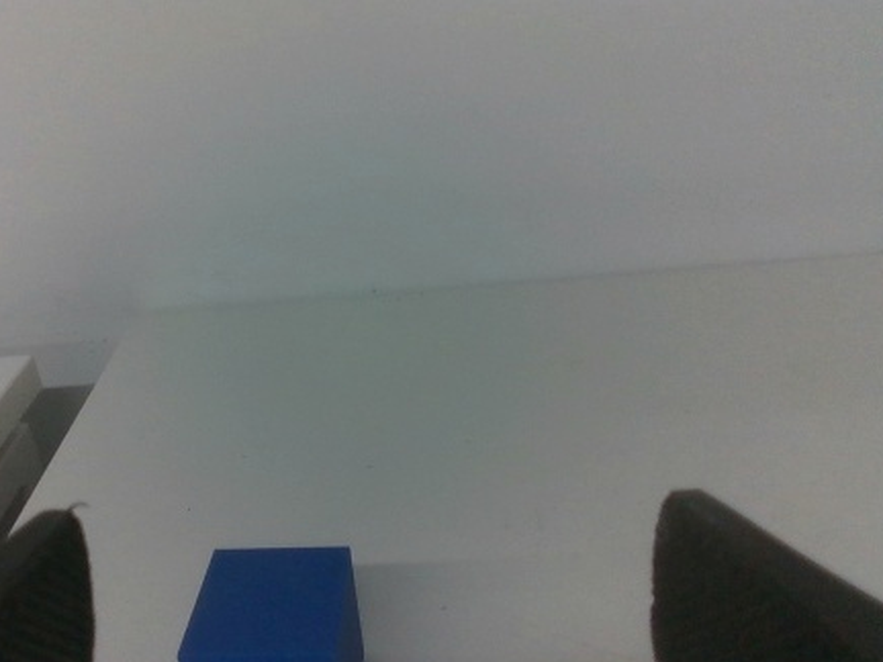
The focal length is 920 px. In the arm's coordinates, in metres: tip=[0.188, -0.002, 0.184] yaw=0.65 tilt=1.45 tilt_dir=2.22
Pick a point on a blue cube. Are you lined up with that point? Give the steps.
Blue cube: pixel (270, 640)
Going straight down, the gripper lands: below the image
Gap right in the image ≈ -0.036 m
Gap up in the image ≈ 0.125 m
Image right, in the arm's axes = (cos(yaw), sin(yaw)) = (cos(0.65), sin(0.65)) = (0.796, 0.605)
Image up, in the arm's axes = (-sin(yaw), cos(yaw)) = (-0.605, 0.796)
Move = gap right × image right + gap up × image up = -0.036 × (0.796, 0.605) + 0.125 × (-0.605, 0.796) = (-0.104, 0.078) m
New position = tip + move = (0.188, -0.002) + (-0.104, 0.078) = (0.084, 0.076) m
Length of the move = √((-0.104)² + 0.078²) = 0.130 m
Lined up (within 0.02 m)? 0.130 ≥ 0.02, so no
